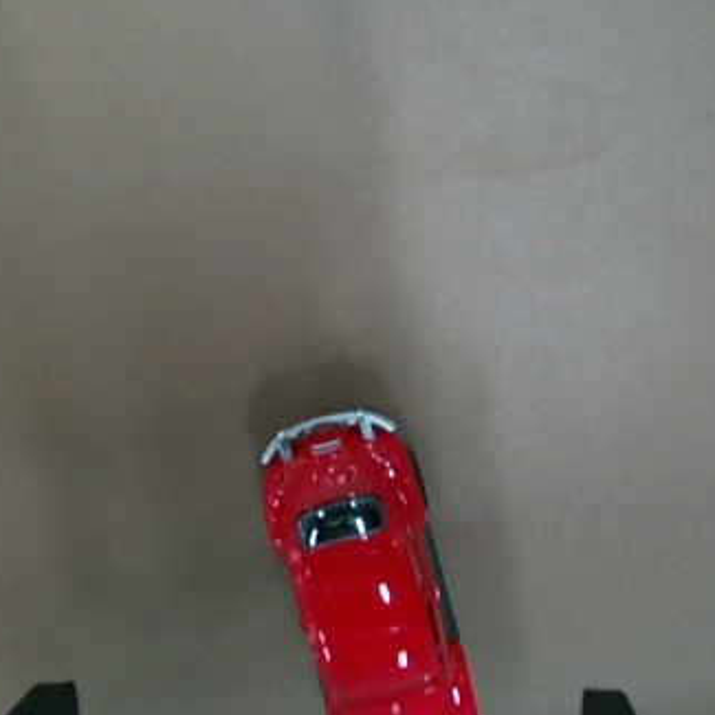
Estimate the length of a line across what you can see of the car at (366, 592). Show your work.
Physical size ≈ 4.2 cm
Edges: (300, 609), (441, 574)
Size in the image = sqrt((441 - 300)^2 + (609 - 574)^2) = 145 px
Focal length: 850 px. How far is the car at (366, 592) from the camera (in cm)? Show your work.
Depth = focal length * physical size / size in the image = 850 * 4.2 / 145 = 24.6 cm
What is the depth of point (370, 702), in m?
0.246
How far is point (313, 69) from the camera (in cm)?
23.6
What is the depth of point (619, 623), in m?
0.275
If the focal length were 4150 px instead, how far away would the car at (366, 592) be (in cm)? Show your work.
Depth = focal length * physical size / size in the image = 4150 * 4.2 / 145 = 120.2 cm
